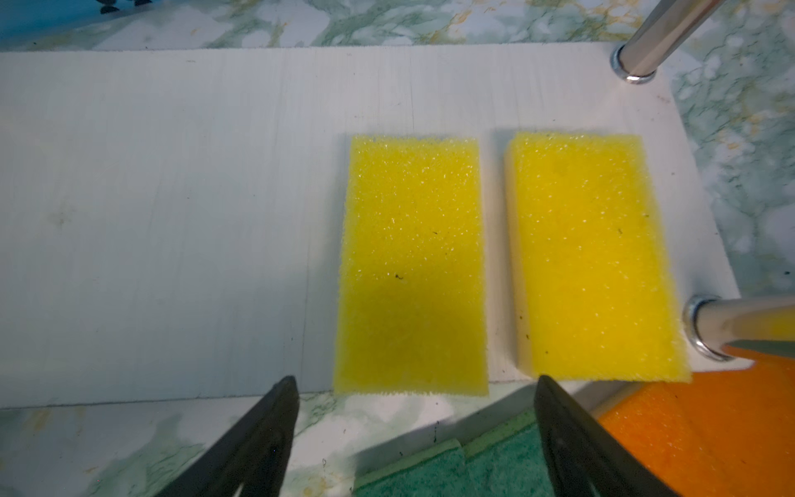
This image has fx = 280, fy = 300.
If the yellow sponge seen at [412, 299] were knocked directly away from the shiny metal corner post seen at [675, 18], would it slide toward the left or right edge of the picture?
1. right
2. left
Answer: 2
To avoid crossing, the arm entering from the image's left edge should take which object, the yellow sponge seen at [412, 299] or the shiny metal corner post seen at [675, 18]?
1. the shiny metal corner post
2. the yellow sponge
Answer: 2
